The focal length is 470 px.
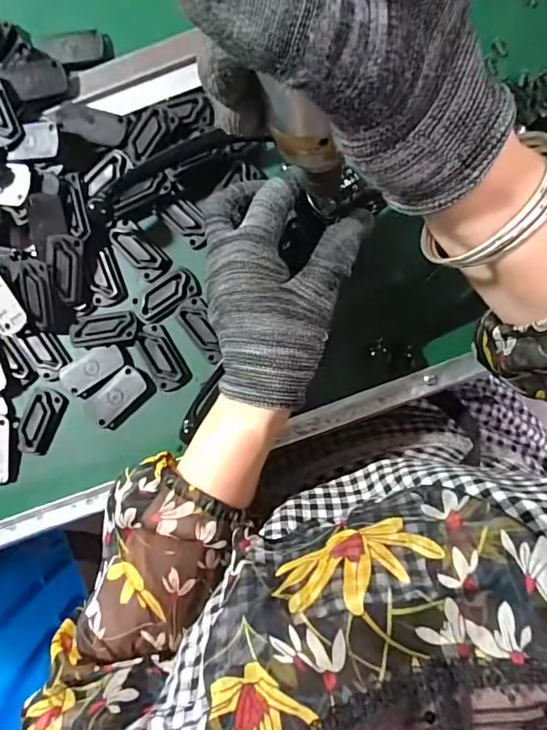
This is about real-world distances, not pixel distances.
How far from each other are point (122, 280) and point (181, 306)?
4.9cm

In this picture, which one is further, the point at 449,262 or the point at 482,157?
the point at 449,262

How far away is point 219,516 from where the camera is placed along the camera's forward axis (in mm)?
268

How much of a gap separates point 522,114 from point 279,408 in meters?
0.233

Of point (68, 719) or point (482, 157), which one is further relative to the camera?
point (68, 719)

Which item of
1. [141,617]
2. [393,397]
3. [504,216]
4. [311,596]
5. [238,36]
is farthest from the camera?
[393,397]

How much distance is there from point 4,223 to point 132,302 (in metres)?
0.103

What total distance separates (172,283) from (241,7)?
0.233 metres

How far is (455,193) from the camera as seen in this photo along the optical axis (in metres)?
0.165

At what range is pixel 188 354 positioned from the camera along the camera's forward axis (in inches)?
13.43

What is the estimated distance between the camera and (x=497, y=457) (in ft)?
1.203

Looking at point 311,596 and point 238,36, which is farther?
point 311,596

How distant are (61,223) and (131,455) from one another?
0.171 metres

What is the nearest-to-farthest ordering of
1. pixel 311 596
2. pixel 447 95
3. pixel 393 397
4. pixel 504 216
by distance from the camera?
pixel 447 95
pixel 504 216
pixel 311 596
pixel 393 397

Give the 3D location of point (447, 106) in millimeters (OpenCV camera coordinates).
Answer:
(54, -80, 145)

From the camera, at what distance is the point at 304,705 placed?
173 mm

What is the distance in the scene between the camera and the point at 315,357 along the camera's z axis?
0.880 feet

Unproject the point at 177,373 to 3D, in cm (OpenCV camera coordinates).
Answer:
(-6.9, 0.6, 33.6)

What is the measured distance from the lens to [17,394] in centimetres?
34.2

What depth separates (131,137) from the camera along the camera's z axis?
0.333 metres

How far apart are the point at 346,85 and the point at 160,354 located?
0.798ft

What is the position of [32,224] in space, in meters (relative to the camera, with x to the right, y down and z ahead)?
(-0.166, -0.096, 0.321)

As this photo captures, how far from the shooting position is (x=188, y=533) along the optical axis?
0.259m
